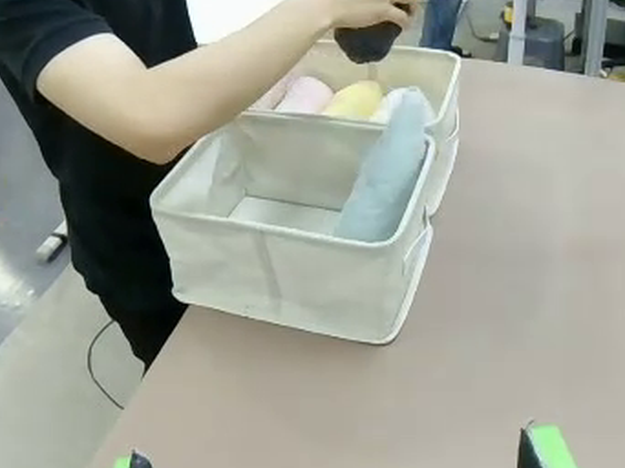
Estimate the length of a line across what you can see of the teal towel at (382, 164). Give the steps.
Real size ≈ 6.5 cm
Endpoints: (363, 157), (417, 179)
Size in the image = √((417 - 363)² + (179 - 157)²) = 58 px
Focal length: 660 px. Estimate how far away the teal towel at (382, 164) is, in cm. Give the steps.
Depth = focal length · real size / size in the image = 660 · 6.5 / 58 = 74.0 cm
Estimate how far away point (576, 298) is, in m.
0.727
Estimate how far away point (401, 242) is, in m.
0.644
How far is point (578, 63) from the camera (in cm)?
269.1
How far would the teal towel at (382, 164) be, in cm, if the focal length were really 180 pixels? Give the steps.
Depth = focal length · real size / size in the image = 180 · 6.5 / 58 = 20.2 cm
